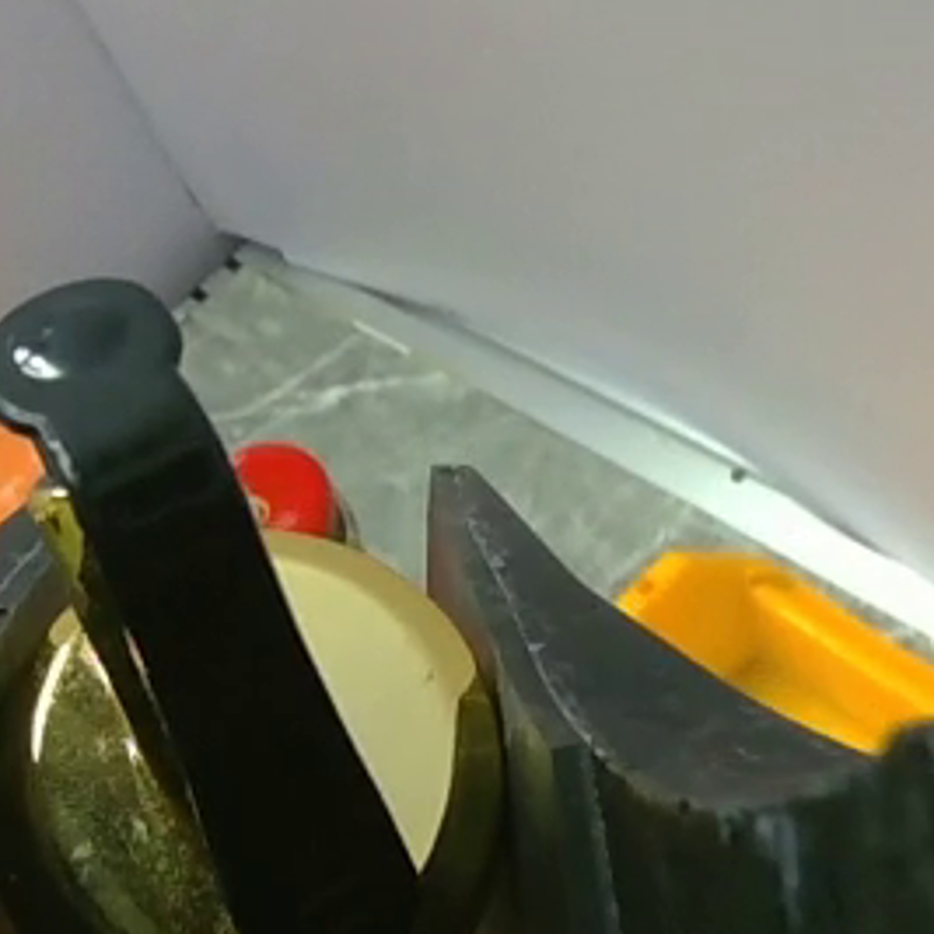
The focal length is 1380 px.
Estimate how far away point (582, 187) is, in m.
0.54
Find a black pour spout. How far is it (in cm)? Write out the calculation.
Pixel: (194, 571)
Opposite edges: (109, 675), (284, 595)
Apparent size = √((284 − 109)² + (675 − 595)²) = 192 px
Physical size ≈ 1.2 cm
Distance = focal length × physical size / apparent size = 1380 × 1.2 / 192 = 8.6 cm
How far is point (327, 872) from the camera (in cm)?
8.4
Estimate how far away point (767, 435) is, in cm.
57.5
